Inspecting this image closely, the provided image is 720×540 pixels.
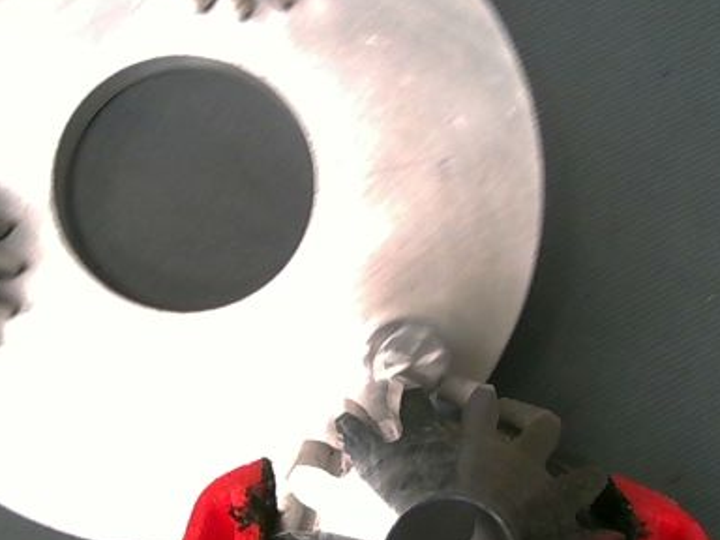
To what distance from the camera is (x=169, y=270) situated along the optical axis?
5.62 inches

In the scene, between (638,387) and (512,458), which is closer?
(512,458)

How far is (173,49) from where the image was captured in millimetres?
142

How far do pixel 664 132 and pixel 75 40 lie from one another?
0.385 ft

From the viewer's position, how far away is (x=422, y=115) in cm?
14.2

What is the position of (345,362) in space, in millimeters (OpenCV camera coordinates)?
(-3, 17, 135)

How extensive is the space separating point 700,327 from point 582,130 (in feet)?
0.152

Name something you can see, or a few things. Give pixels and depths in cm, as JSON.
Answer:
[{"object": "silver disc", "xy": [389, 105], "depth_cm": 14.2}, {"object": "bare carrier pin", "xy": [405, 353], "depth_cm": 10.0}]

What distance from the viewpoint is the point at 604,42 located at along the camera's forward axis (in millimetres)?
151

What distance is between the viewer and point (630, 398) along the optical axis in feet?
0.468

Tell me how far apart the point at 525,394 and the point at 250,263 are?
2.35 inches

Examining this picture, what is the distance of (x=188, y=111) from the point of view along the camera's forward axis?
147mm

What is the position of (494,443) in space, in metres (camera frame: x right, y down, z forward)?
(0.016, 0.020, 0.084)

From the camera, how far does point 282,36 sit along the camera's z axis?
0.466ft

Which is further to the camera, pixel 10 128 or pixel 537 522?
pixel 10 128

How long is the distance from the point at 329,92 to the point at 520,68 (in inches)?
1.57

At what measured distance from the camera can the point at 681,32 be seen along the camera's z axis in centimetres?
15.2

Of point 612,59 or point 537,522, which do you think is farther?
point 612,59
